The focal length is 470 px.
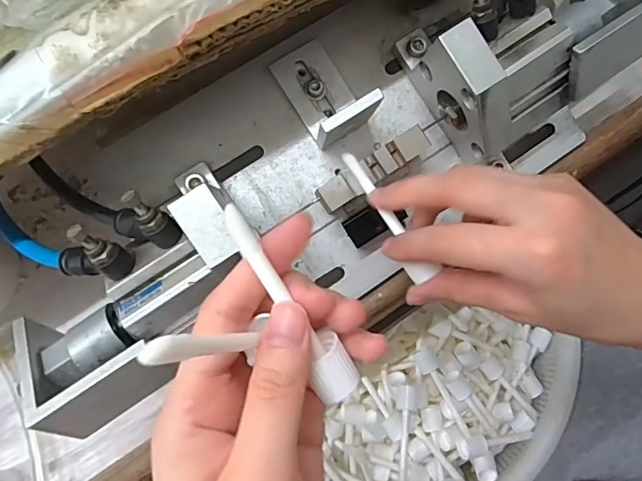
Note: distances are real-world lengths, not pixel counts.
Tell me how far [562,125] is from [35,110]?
0.297 m

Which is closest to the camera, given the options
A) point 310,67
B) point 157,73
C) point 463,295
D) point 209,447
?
point 209,447

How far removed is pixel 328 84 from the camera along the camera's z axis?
0.287 m

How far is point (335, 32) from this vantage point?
0.290 metres

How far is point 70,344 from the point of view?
9.85 inches

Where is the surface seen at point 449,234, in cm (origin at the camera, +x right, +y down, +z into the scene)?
(5.8, -0.3, 20.8)

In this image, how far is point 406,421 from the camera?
0.410 meters

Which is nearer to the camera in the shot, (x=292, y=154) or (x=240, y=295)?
(x=240, y=295)

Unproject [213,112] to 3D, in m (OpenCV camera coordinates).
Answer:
(-0.065, -0.079, 0.290)

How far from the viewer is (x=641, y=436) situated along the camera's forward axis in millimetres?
373

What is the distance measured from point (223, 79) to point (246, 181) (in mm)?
64

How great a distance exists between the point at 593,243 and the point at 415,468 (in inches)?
12.87

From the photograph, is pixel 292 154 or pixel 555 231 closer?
pixel 555 231

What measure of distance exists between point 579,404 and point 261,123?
1.229 feet

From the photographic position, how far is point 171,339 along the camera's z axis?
13.2cm

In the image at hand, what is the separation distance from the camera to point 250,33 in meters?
0.214

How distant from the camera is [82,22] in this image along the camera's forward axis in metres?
0.199

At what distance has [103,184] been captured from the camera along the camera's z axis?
0.957 ft

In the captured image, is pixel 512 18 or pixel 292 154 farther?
pixel 292 154

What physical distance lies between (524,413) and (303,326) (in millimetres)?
366

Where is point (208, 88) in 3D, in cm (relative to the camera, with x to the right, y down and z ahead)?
(-6.8, -9.3, 28.9)

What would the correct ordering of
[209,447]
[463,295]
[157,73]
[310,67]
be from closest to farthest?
1. [209,447]
2. [157,73]
3. [463,295]
4. [310,67]

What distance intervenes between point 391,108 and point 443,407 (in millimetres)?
282
